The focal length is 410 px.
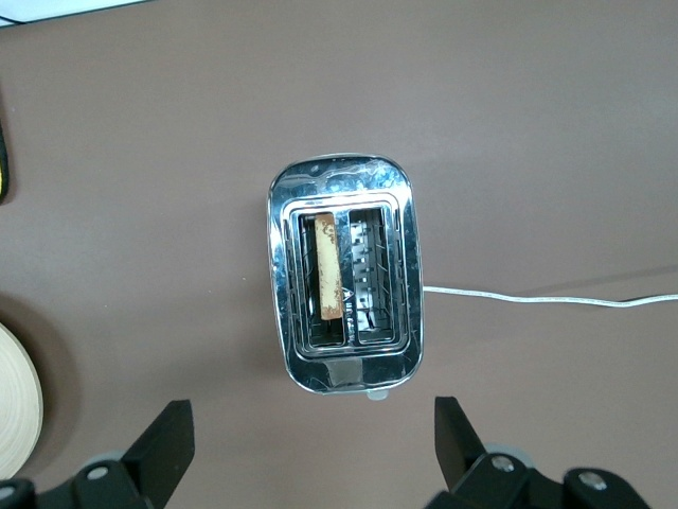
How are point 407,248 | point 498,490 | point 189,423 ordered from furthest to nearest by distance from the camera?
1. point 407,248
2. point 189,423
3. point 498,490

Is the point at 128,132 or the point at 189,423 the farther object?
the point at 128,132

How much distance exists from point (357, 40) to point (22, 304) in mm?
618

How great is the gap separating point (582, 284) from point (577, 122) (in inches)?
9.28

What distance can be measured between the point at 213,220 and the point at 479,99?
0.42 m

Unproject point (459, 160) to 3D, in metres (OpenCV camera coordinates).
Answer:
(0.169, -0.137, 0.588)

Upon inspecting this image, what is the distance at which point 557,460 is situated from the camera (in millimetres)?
622

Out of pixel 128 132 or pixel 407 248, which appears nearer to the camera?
pixel 407 248

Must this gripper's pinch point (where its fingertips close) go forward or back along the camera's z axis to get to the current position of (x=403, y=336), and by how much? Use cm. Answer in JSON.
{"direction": "forward", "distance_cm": 26.4}

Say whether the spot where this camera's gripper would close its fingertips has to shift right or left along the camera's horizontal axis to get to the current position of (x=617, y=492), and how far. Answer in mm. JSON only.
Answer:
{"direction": "right", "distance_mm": 72}

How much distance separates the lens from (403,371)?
42.6 centimetres

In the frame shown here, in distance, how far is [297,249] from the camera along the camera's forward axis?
0.42 metres

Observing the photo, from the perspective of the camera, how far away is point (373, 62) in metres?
0.58

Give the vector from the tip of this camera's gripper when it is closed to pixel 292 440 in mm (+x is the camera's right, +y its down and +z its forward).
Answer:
(-63, 218, 451)

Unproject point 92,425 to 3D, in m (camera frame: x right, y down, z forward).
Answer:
(-0.375, 0.255, 0.612)

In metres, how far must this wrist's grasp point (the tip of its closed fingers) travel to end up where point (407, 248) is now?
0.27

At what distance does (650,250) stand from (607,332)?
0.445 feet

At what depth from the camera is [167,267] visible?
1.950ft

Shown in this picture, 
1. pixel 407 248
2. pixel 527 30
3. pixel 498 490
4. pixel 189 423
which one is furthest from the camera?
pixel 527 30

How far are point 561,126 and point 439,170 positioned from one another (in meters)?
0.19

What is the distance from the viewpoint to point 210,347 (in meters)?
0.60

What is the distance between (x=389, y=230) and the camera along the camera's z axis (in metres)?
0.42

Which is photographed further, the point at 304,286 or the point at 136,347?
the point at 136,347

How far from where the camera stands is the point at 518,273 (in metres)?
0.60

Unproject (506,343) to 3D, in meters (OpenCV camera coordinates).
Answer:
(0.246, 0.129, 0.607)

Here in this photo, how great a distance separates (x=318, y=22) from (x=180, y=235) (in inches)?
14.15

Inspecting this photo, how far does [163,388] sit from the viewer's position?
0.61 m
